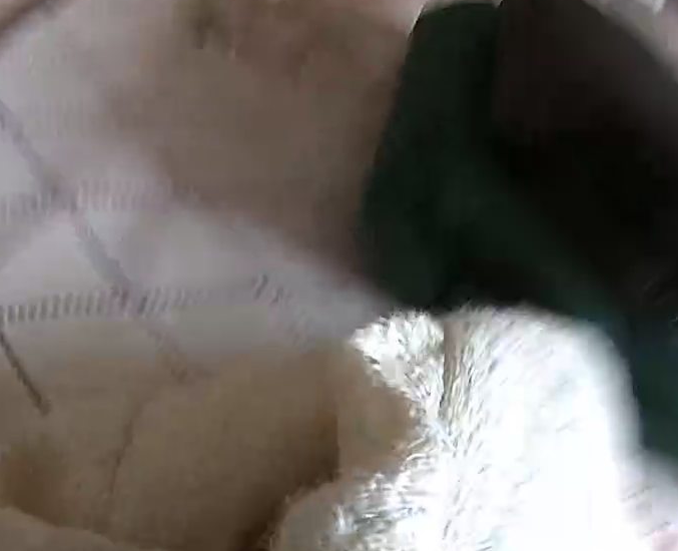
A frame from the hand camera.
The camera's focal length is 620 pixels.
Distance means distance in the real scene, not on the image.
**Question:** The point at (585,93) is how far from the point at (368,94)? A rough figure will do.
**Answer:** 16 cm

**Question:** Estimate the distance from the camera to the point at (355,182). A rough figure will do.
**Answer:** 35 cm

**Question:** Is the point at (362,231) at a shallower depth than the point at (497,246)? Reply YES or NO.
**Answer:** NO

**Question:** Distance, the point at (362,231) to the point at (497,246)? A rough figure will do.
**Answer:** 8 cm

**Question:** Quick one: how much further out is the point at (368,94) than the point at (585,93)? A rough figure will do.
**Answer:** 13 cm

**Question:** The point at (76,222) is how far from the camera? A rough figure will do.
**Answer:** 27 cm

